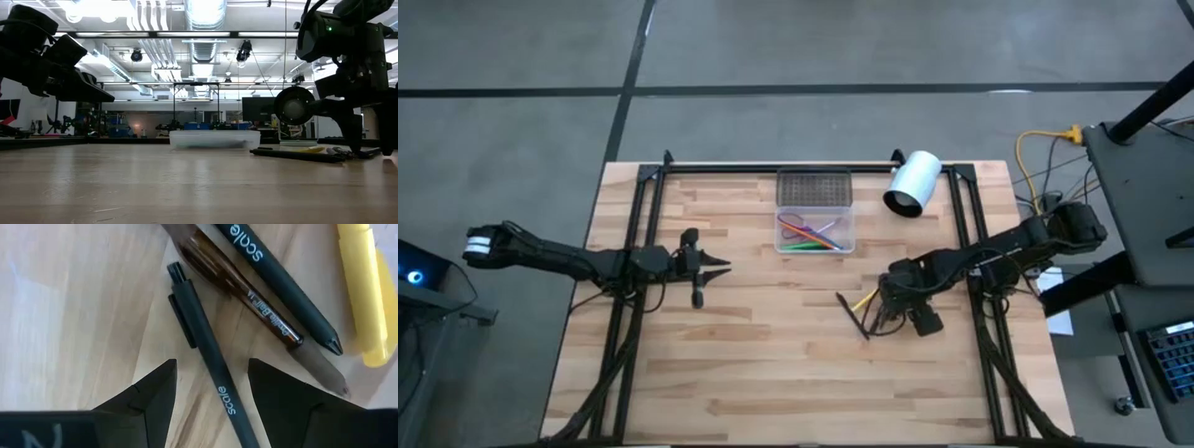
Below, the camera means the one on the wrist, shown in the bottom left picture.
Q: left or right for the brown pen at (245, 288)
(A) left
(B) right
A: B
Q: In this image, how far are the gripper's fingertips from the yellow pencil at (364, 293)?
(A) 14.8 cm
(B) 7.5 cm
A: B
